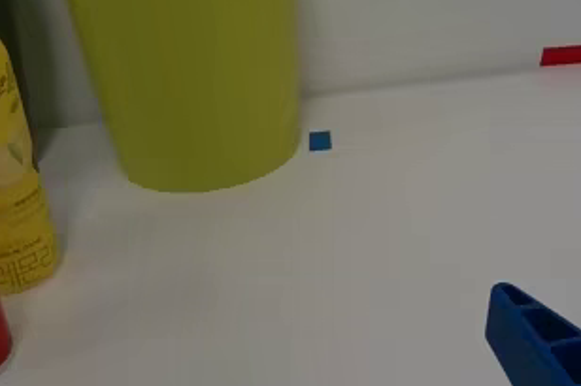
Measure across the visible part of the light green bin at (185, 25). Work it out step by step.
Physical size ≈ 16.5 cm
Edges: (85, 53), (295, 11)
Size in the image = √((295 − 85)² + (53 − 11)²) = 214 px
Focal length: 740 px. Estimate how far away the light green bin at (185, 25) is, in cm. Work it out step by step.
Distance from the camera = focal length × physical size / size in the image = 740 × 16.5 / 214 = 57.1 cm
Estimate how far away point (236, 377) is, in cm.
38.3
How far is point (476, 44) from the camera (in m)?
0.705
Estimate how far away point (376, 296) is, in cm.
42.7
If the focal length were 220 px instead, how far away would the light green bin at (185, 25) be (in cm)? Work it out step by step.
Distance from the camera = focal length × physical size / size in the image = 220 × 16.5 / 214 = 17.0 cm
